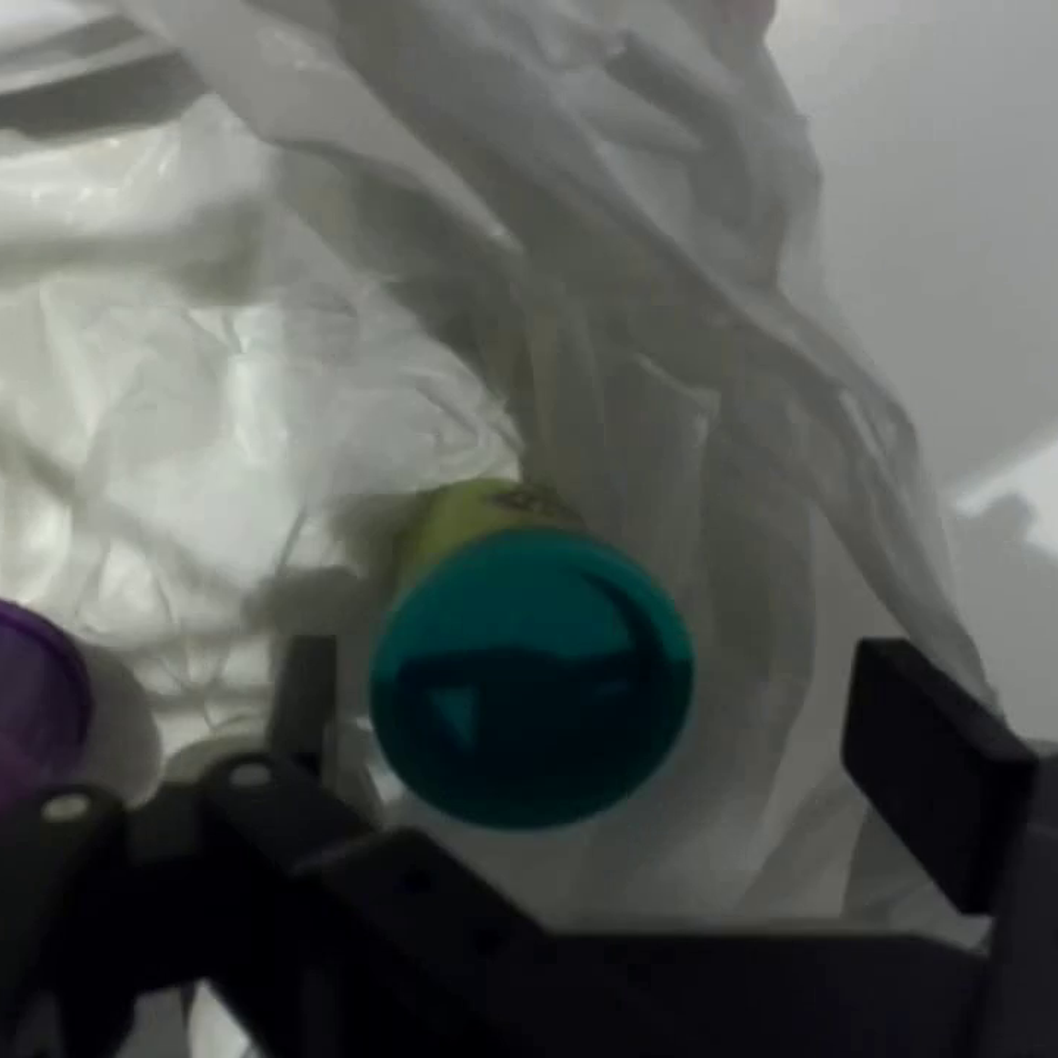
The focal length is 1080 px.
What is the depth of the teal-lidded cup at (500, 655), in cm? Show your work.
Physical size ≈ 5.0 cm
Edges: (380, 626), (692, 701)
Apparent size = sqrt((692 - 380)^2 + (701 - 626)^2) = 321 px
Distance = focal length * physical size / apparent size = 1080 * 5.0 / 321 = 16.8 cm
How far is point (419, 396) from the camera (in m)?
0.204
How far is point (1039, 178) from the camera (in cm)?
20.6
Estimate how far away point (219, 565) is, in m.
0.210
